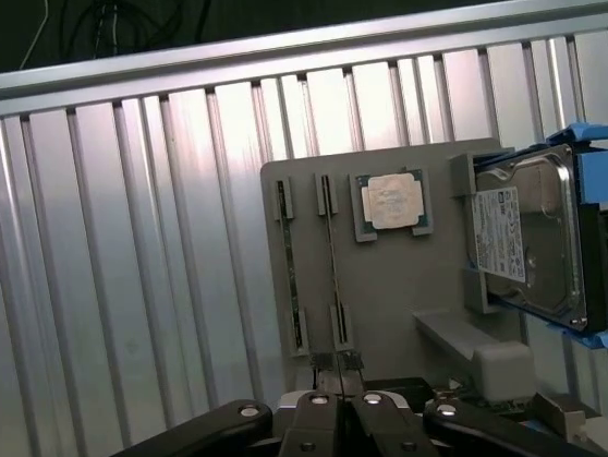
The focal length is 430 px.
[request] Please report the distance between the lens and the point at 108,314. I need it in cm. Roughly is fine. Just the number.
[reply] 37
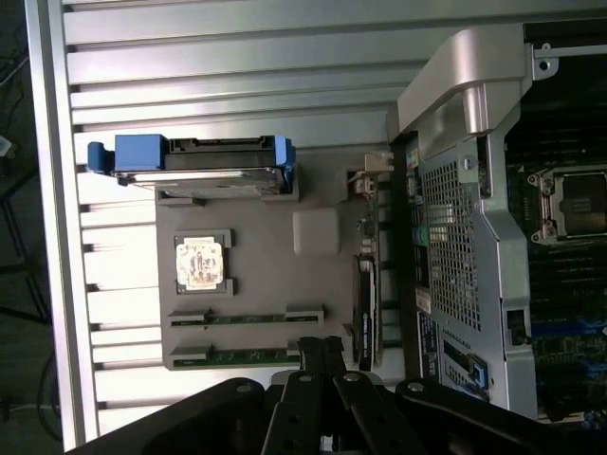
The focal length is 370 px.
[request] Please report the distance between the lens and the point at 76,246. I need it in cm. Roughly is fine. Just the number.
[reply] 37
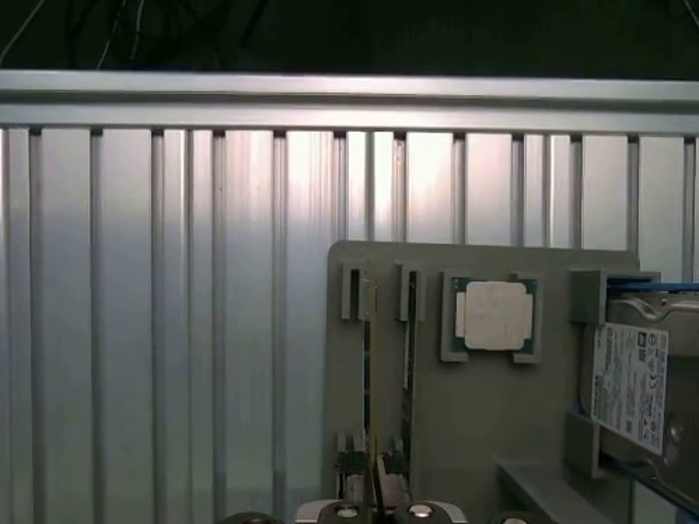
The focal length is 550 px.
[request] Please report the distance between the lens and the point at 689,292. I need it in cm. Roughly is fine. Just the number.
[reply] 27
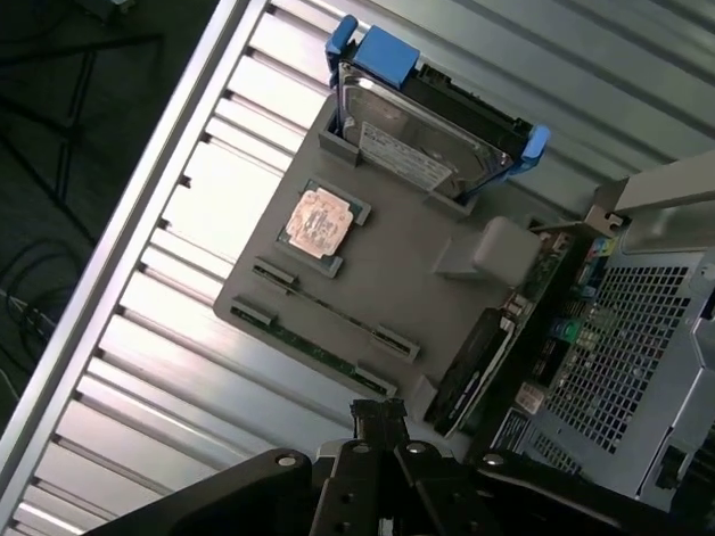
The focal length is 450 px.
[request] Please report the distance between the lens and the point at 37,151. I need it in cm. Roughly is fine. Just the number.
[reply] 118
